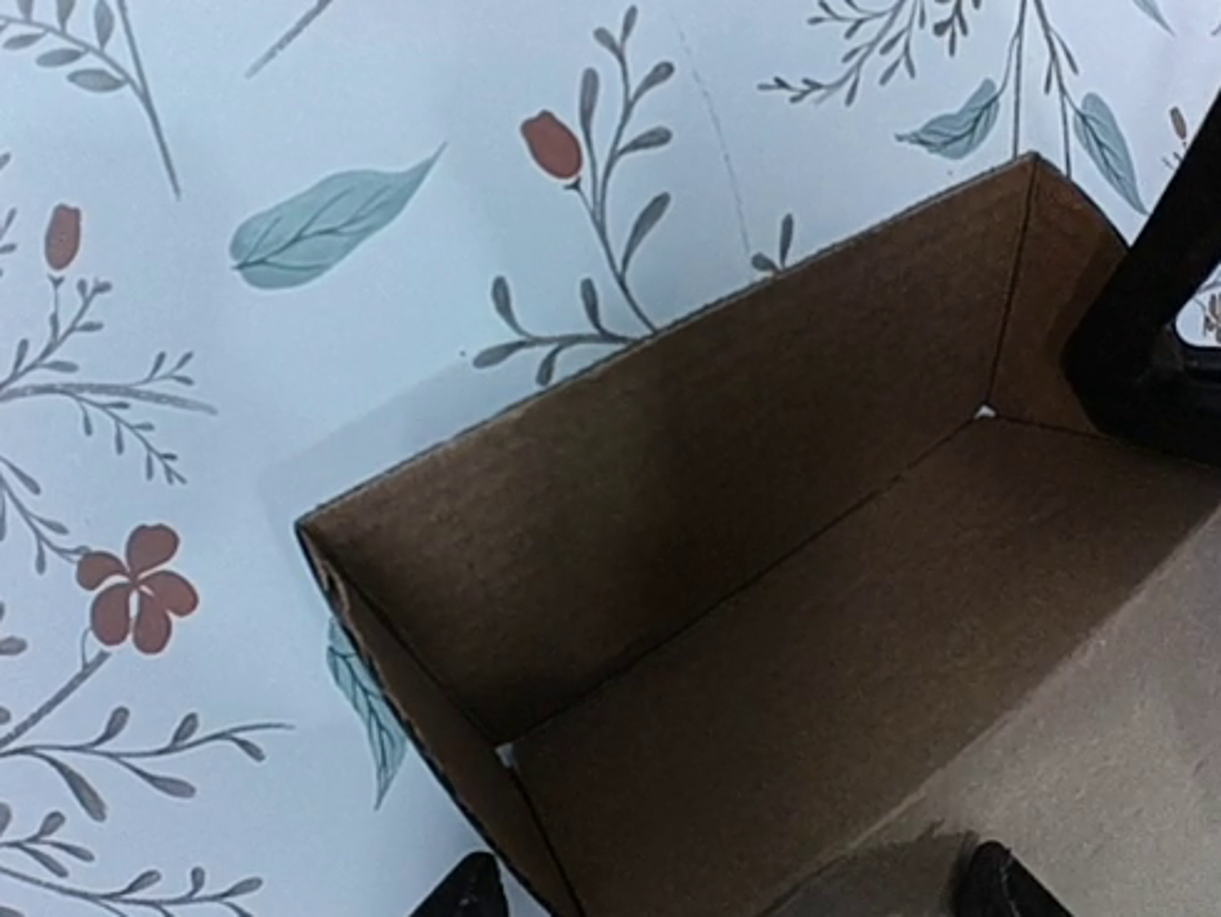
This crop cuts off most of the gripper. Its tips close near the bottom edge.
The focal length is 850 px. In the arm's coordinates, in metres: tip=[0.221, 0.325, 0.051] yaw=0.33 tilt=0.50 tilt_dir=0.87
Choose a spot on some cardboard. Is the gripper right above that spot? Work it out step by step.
Cardboard: pixel (798, 629)
Going straight down, the gripper lands at: (731, 894)
Offset right in the image ≈ 0.022 m
Offset up in the image ≈ 0.023 m
Image right, in the arm's axes = (cos(yaw), sin(yaw)) = (cos(0.33), sin(0.33)) = (0.946, 0.324)
Image up, in the arm's axes = (-sin(yaw), cos(yaw)) = (-0.324, 0.946)
Move = offset right · image right + offset up · image up = 0.022 · (0.946, 0.324) + 0.023 · (-0.324, 0.946) = (0.013, 0.029) m
Goal = tip + move = (0.221, 0.325) + (0.013, 0.029) = (0.234, 0.354) m
Length of the move = √(0.013² + 0.029²) = 0.032 m
Lined up (within 0.02 m)? 0.032 ≥ 0.02, so no
